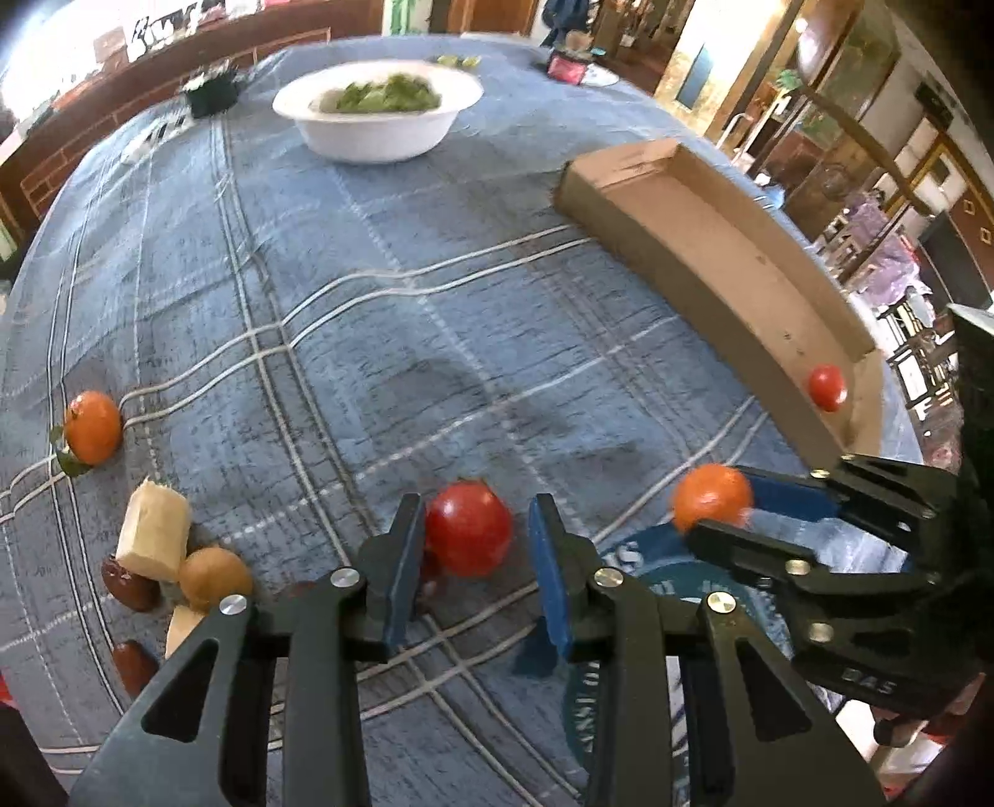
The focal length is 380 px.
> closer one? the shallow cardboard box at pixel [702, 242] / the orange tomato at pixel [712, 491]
It's the orange tomato.
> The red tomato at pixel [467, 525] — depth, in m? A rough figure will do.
Looks like 0.12 metres.
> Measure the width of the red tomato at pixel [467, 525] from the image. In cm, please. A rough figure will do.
It measures about 3 centimetres.
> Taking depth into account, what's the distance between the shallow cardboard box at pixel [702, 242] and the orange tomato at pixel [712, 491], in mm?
About 232 millimetres, straight-line.
